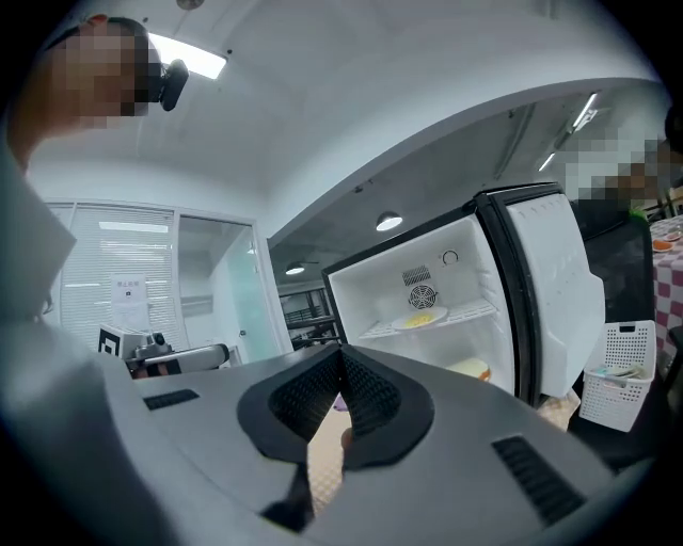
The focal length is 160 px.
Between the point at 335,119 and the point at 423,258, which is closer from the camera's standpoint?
the point at 423,258

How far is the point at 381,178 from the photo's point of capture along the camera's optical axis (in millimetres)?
2782

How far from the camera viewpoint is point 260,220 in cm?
202.2

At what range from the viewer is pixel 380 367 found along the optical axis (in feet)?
0.254

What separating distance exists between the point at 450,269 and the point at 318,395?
0.507 metres

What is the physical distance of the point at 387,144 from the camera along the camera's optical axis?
1.105 metres

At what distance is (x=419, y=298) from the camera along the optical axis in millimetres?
494

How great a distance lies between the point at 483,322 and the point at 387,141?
55.94 inches

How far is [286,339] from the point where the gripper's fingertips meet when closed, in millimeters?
1977

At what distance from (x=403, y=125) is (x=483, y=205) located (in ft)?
4.531

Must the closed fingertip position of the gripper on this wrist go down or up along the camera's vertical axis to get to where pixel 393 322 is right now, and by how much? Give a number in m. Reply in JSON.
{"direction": "down", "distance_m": 0.108}

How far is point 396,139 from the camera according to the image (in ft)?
3.475

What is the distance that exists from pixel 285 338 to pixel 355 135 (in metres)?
2.316

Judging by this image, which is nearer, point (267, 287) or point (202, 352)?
point (202, 352)

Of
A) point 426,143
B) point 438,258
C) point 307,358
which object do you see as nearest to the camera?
point 307,358

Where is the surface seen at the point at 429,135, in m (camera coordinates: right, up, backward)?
(0.698, 1.077, -0.984)

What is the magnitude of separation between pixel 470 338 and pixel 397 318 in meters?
0.254

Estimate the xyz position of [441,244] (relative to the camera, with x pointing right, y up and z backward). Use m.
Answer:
(0.263, 0.067, -0.390)

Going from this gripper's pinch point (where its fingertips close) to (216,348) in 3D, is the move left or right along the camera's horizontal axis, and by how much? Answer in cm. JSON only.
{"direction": "left", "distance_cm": 14.9}

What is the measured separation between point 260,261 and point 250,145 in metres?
1.728

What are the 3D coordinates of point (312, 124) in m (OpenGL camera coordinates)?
(-0.388, 1.850, -1.623)

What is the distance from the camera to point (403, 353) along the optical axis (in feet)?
1.773

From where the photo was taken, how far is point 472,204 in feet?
0.754

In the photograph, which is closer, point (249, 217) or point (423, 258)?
point (423, 258)

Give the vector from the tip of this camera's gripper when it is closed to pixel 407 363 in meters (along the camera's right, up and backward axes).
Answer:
(0.043, 0.000, 0.027)

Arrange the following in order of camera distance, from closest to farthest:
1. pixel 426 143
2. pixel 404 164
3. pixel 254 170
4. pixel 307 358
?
pixel 307 358 → pixel 426 143 → pixel 254 170 → pixel 404 164

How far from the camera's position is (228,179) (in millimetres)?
1743
